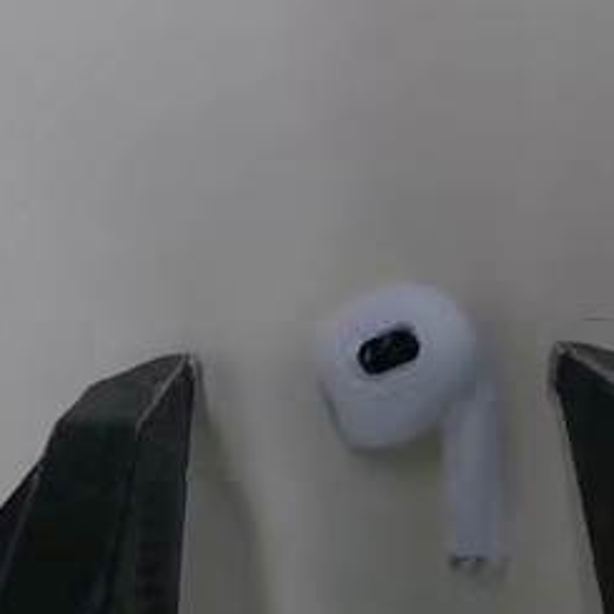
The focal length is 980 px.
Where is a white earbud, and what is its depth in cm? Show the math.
Position in the image: (404, 374)
Endpoints: (371, 293), (482, 570)
Apparent size = √((482 − 371)² + (570 − 293)²) = 298 px
Real size ≈ 3.1 cm
Distance from the camera = focal length × real size / apparent size = 980 × 3.1 / 298 = 10.2 cm
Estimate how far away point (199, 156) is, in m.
0.104
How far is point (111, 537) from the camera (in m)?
0.066
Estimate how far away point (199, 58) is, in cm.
10.4
